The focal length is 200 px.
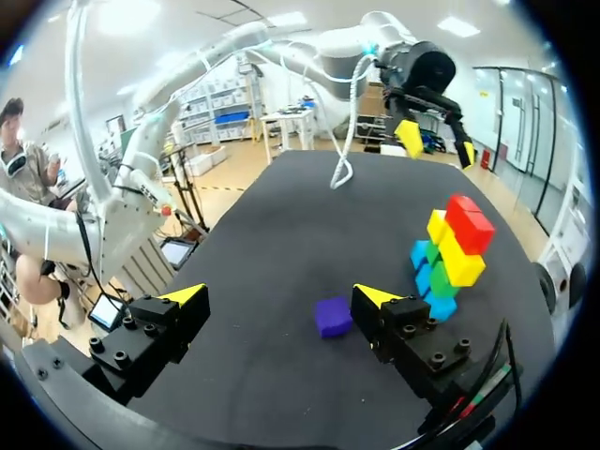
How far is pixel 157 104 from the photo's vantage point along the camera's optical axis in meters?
0.449

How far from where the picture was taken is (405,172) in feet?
1.596

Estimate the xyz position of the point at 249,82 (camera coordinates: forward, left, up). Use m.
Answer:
(3.457, 0.785, 2.866)

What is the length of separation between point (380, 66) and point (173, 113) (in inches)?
24.37

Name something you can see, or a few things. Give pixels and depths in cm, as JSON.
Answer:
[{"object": "purple cube", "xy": [334, 315], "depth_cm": 16.5}]

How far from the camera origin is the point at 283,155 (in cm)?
65.2

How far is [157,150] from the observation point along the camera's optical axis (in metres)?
0.486

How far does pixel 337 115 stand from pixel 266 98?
63.11 inches

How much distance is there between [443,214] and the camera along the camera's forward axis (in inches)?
7.02

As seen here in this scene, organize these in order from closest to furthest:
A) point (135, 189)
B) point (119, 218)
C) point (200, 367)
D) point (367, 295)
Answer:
point (367, 295) < point (200, 367) < point (119, 218) < point (135, 189)

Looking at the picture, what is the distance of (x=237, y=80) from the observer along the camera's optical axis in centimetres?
350.2

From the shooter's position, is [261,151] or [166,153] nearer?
[166,153]

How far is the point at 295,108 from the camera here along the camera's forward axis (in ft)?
8.076

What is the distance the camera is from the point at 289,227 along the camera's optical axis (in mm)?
332

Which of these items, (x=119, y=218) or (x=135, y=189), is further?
(x=135, y=189)

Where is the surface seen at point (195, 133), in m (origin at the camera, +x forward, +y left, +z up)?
(4.412, 2.358, 2.177)

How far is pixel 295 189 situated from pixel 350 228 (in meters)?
0.170

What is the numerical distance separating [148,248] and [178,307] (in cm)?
53.1
